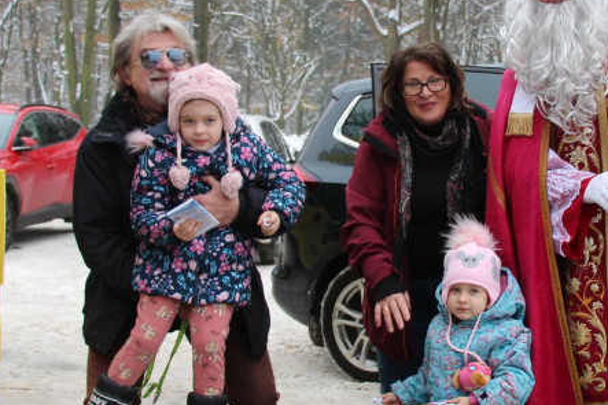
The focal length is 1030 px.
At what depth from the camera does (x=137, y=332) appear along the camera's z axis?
3.35 meters

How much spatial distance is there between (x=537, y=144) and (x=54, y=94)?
47.9 m

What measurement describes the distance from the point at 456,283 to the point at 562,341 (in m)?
0.44

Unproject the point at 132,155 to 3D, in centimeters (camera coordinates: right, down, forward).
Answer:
(-55, -15, 346)

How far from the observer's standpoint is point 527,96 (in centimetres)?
333

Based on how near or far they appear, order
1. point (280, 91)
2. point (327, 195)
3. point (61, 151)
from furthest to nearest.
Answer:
point (280, 91) → point (61, 151) → point (327, 195)

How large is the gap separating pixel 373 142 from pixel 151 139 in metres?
0.75

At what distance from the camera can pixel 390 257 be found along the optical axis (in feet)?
11.4

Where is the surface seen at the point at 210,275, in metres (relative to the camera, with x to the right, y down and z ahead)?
(-0.30, 0.24, 3.39)

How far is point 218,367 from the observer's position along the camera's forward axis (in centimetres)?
341

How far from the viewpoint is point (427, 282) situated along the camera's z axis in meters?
3.58

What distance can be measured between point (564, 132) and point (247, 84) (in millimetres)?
46292

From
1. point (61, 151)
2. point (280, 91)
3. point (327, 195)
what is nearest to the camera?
point (327, 195)

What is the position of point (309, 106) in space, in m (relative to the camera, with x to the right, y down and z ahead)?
(0.29, -4.36, 46.81)

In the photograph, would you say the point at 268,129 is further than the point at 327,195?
Yes

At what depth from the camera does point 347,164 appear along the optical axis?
6.09 m

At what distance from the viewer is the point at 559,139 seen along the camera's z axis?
3.32 m

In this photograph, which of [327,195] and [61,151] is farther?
[61,151]

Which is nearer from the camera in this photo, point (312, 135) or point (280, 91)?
point (312, 135)

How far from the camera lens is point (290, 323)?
26.6 ft

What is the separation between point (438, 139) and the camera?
137 inches

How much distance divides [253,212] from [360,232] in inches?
15.9

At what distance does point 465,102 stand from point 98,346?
1491 mm
